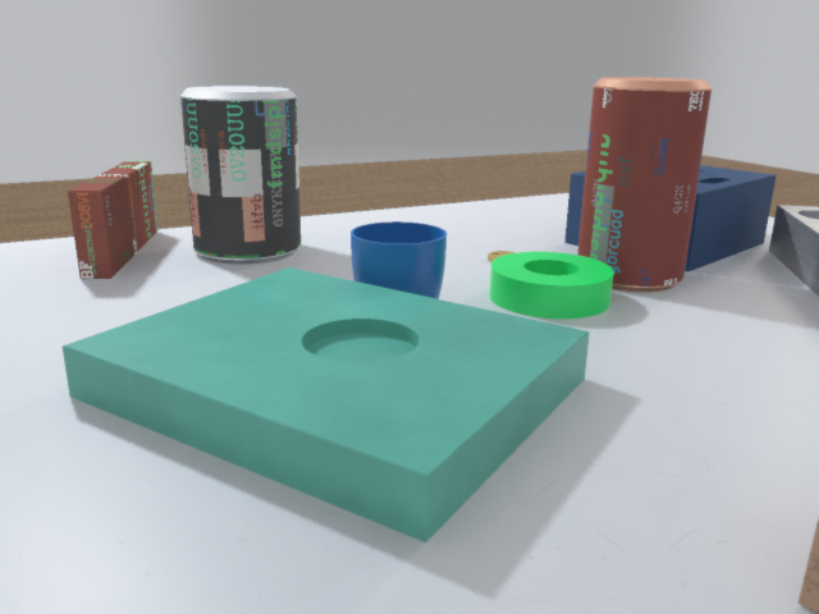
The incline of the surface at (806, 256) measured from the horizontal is 90 deg.
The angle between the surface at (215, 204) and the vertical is 0 deg.
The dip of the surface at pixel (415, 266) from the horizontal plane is 88 deg.
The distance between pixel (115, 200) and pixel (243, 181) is 3 inches.
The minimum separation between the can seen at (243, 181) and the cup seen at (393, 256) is 4 inches.
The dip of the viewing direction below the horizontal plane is 20 deg.
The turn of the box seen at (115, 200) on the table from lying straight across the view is 85 deg.
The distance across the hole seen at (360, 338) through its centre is 2 inches.
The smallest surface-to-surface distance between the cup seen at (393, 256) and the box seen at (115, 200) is 6 inches.
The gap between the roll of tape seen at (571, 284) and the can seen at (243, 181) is 6 inches.
